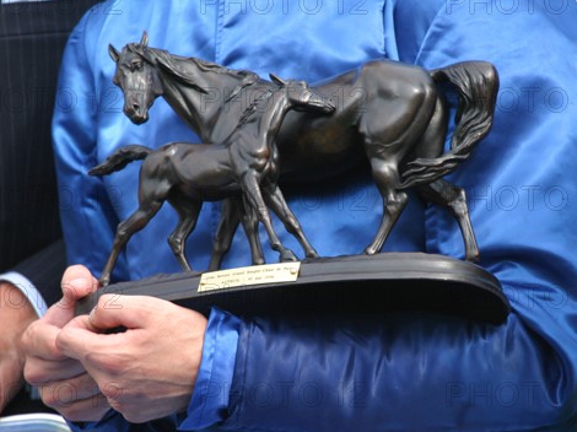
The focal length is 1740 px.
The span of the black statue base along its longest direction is 0.36 m.
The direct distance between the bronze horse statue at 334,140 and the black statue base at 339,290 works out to 0.15 m.
